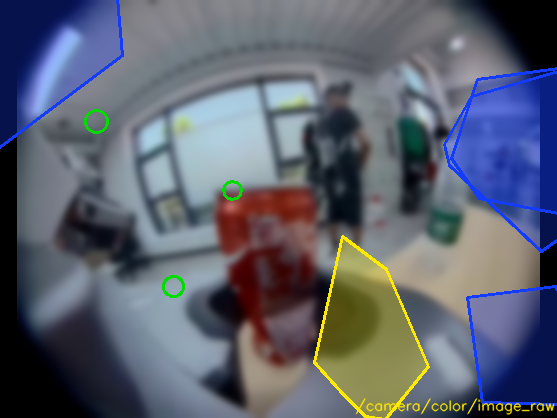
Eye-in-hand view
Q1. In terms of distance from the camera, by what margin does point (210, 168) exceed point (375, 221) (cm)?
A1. Around 53 cm, I think.

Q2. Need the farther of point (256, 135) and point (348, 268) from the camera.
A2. Point (256, 135) is further away.

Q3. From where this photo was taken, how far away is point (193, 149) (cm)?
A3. Roughly 158 cm from the viewpoint.

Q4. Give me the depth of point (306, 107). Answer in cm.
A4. It's roughly 159 cm from the lens.

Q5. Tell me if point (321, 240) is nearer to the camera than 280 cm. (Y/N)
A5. Y

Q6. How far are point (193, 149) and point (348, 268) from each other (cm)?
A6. 252 cm or so.

